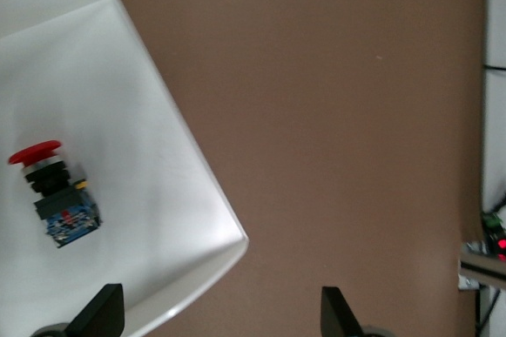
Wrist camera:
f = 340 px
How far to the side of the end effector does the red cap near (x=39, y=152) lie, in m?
0.170 m to the left.

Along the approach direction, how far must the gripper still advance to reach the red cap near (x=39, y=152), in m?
0.138 m.

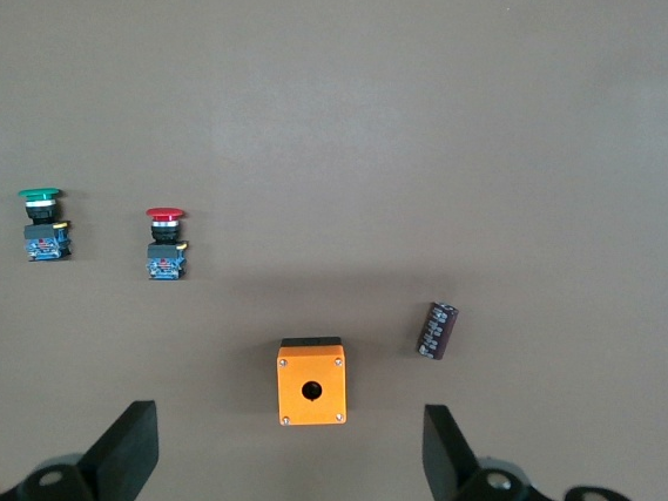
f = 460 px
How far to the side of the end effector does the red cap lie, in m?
0.162 m to the left.

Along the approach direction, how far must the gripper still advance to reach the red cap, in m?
0.336 m.

